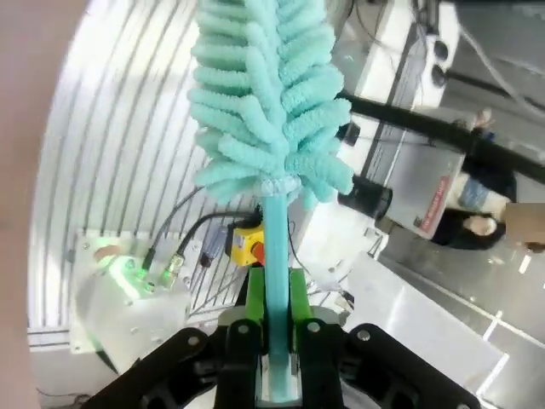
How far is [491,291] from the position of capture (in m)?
1.830

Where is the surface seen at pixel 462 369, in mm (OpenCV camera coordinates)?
(347, 292, 435)

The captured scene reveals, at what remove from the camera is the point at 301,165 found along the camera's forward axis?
0.394 ft

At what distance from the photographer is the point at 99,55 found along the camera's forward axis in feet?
1.044

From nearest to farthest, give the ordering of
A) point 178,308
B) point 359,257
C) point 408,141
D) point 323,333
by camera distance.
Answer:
point 323,333
point 178,308
point 359,257
point 408,141

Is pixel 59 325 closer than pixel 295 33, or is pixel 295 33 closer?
pixel 295 33

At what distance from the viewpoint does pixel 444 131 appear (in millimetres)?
274

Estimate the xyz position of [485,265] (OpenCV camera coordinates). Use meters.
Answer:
(1.573, 0.415, 1.882)

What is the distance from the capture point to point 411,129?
0.301 metres

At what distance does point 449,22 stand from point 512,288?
1.911m

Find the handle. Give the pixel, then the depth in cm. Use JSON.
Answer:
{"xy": [275, 256], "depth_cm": 12.3}

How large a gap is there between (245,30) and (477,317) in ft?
8.368

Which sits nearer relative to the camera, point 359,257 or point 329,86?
point 329,86

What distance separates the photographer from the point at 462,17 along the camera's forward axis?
73.88 inches

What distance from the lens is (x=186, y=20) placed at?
37.8 centimetres

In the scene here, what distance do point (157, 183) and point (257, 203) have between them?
0.782ft

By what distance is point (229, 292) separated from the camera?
699mm

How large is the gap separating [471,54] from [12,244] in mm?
2823
